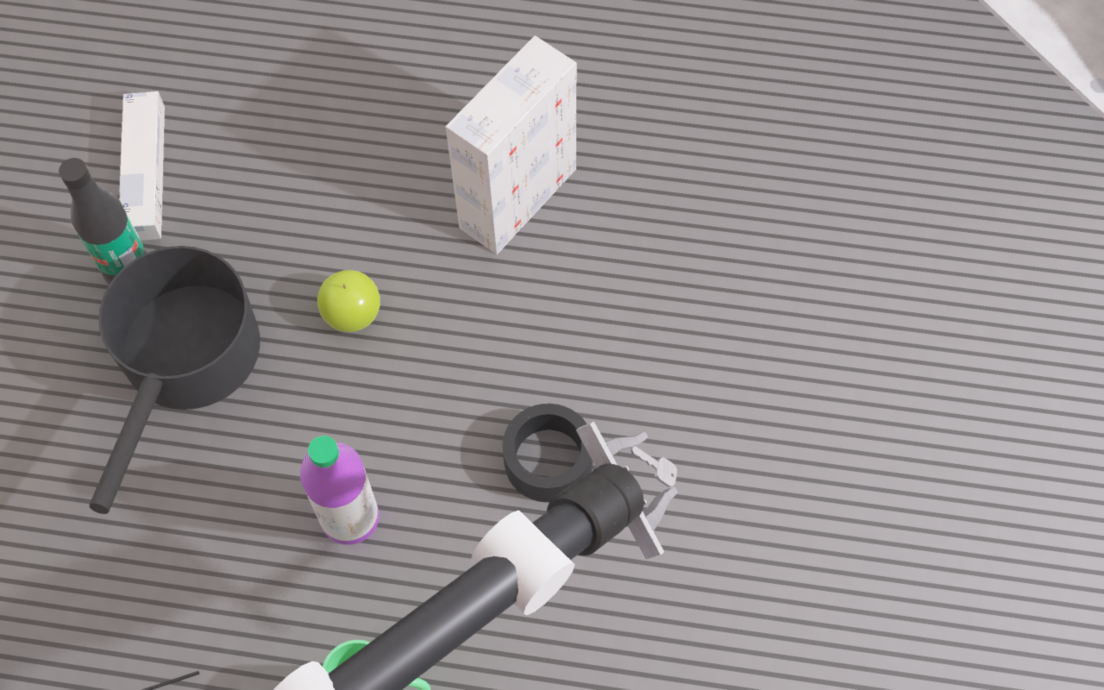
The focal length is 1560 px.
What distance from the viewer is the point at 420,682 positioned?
160.5 centimetres

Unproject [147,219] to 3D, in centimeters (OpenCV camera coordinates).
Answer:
(-49.3, -15.3, 190.3)

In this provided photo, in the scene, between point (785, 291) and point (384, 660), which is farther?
point (785, 291)

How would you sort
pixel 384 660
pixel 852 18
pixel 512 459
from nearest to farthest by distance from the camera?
1. pixel 384 660
2. pixel 512 459
3. pixel 852 18

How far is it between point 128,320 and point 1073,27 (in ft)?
4.144

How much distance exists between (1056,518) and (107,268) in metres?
1.140

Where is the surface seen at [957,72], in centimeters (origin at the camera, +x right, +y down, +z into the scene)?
(52.7, -35.4, 202.3)

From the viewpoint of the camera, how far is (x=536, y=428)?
1805 mm

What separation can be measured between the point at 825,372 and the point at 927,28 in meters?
0.525

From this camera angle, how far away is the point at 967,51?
2036 millimetres

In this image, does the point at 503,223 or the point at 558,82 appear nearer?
the point at 558,82

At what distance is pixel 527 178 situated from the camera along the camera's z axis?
6.061ft

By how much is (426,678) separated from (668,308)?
1.728ft

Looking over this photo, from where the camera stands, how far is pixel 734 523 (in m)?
1.765

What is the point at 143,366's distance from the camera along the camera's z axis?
1854 mm

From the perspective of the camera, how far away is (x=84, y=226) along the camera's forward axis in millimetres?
1770

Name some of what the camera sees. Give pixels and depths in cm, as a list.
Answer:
- box (514, 144): 175.4 cm

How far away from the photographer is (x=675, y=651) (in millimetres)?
1703
